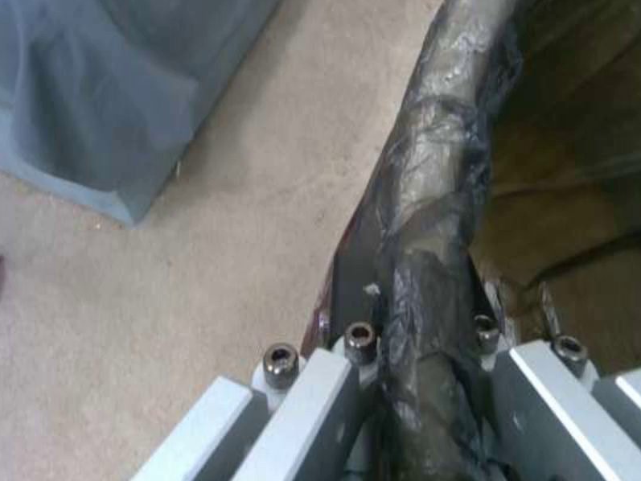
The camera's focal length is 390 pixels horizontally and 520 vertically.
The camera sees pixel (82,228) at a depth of sixty-two centimetres.
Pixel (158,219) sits sixty-two centimetres from the camera.
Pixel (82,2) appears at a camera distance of thirty-nine centimetres.
